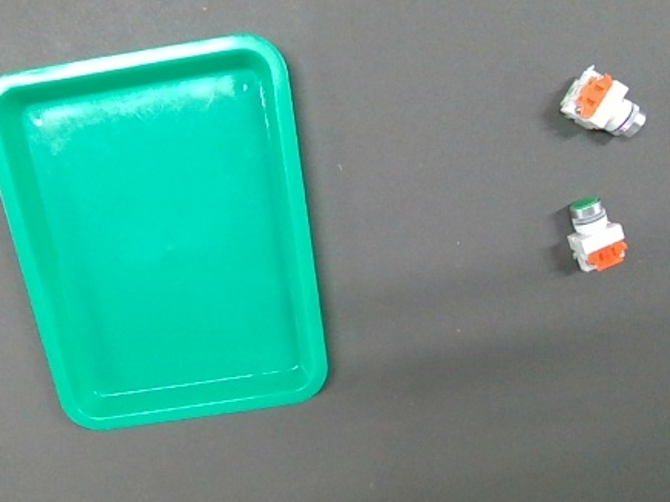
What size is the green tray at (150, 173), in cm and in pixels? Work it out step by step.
Physical size: about 32.8 cm
Edges: (127, 54), (187, 416)
Apparent size = sqrt((187 - 127)^2 + (416 - 54)^2) = 367 px
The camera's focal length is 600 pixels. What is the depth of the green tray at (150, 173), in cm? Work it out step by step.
Distance = focal length * physical size / apparent size = 600 * 32.8 / 367 = 53.6 cm
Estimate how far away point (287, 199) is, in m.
0.52
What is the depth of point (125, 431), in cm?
62.3
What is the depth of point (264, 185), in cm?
54.4
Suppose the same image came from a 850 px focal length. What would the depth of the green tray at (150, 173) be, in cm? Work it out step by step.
Distance = focal length * physical size / apparent size = 850 * 32.8 / 367 = 76.0 cm
